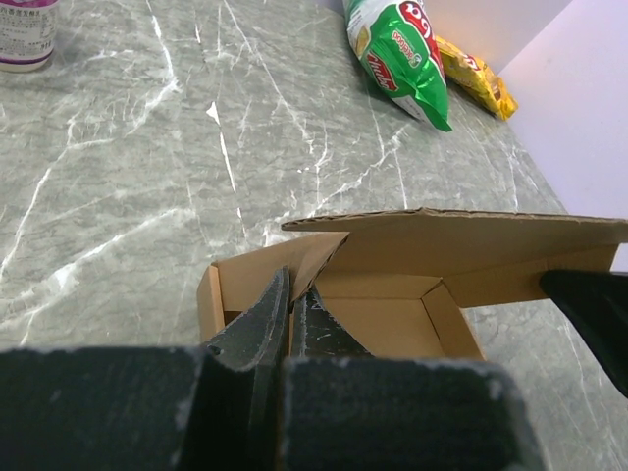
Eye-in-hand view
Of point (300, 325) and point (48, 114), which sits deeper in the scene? point (48, 114)
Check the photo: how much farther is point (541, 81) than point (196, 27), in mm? 329 mm
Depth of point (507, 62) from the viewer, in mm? 773 mm
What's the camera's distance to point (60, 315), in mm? 197 mm
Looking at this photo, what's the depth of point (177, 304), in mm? 230 mm
